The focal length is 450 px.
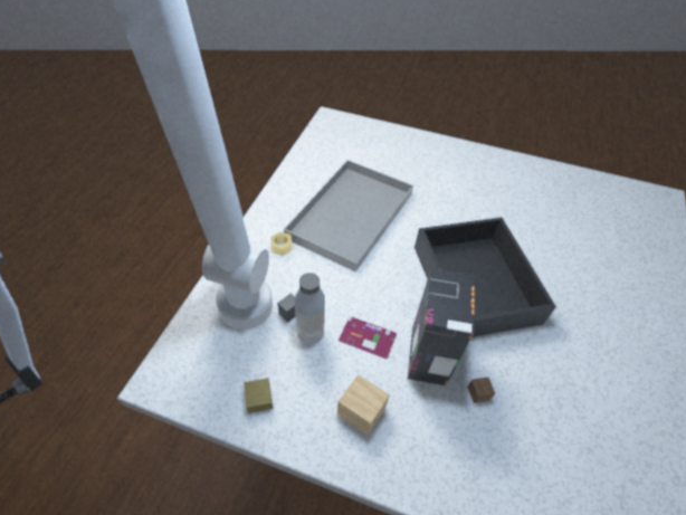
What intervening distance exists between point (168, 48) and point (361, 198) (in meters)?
0.61

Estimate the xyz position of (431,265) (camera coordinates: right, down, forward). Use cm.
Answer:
(15.5, 1.5, 79.5)

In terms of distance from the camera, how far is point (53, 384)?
154.7 cm

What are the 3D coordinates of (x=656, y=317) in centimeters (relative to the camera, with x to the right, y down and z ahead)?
(54.2, 10.5, 79.6)

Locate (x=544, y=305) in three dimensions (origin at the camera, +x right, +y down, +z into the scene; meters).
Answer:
(0.324, 0.078, 0.735)

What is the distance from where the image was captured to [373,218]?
3.015 feet

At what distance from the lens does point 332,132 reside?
110.6 cm

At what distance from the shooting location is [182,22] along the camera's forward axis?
377mm

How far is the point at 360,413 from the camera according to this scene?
613mm

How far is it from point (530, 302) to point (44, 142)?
260.2 centimetres

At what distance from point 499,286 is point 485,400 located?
0.744 ft

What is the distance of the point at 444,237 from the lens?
0.86m

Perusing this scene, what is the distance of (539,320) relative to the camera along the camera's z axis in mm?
758

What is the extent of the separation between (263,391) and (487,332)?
0.38 meters

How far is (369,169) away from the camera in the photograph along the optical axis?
0.98 m

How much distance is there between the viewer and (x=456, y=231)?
856 mm

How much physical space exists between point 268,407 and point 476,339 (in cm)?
35.4
